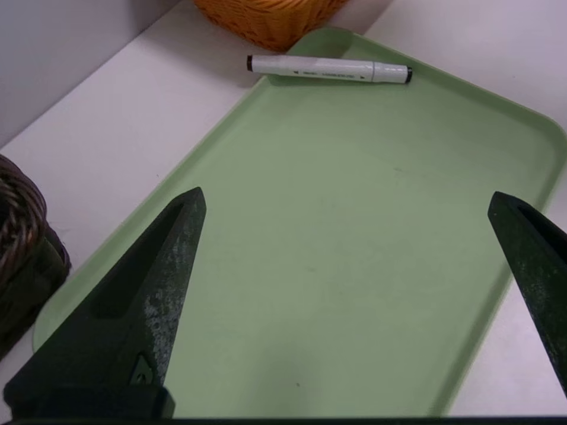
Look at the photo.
Measured point to point, the marker located at x=329, y=69 and the surface at x=29, y=306 are 299 millimeters apart.
Seen from the camera, the marker located at x=329, y=69 lies at a depth of 345 millimeters.
Seen from the camera, the surface at x=387, y=291 lies at a depth of 271 millimeters.
Seen from the camera, the surface at x=18, y=91 lies at a depth of 363 millimeters.
Of the surface at x=149, y=195 and the surface at x=169, y=241, the one nearer the lens is the surface at x=169, y=241.
The z-distance from the camera to the surface at x=215, y=18 is 404 millimeters.
The depth of the surface at x=417, y=377 is 243 millimeters.
